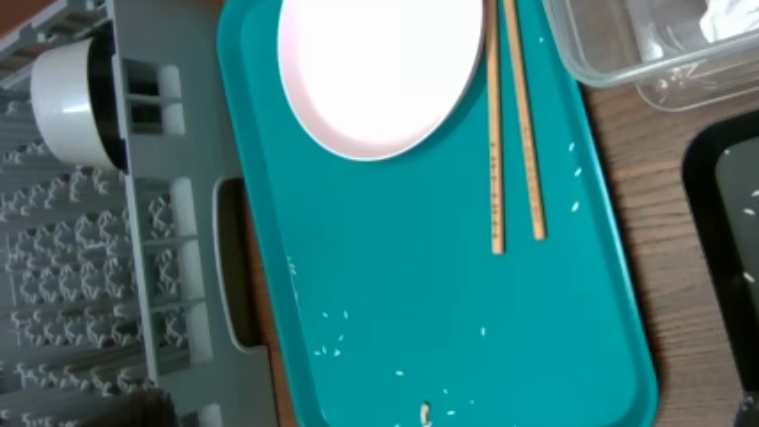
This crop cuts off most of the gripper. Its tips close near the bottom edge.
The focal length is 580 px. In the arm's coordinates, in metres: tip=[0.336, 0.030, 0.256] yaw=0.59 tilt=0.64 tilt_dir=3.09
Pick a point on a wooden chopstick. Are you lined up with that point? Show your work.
Wooden chopstick: pixel (515, 48)
Spot straight below the gripper: (698, 250)
Gap right in the picture ≈ -0.112 m
Gap up in the picture ≈ 0.123 m
Picture right, in the arm's axes = (cos(yaw), sin(yaw)) = (cos(0.59), sin(0.59)) = (0.831, 0.556)
Picture up, in the arm's axes = (-sin(yaw), cos(yaw)) = (-0.556, 0.831)
Move = gap right × picture right + gap up × picture up = -0.112 × (0.831, 0.556) + 0.123 × (-0.556, 0.831) = (-0.161, 0.040) m
New position = tip + move = (0.336, 0.030) + (-0.161, 0.040) = (0.175, 0.070) m
Length of the move = √((-0.161)² + 0.040²) = 0.166 m
Lined up (within 0.02 m)? 0.166 ≥ 0.02, so no
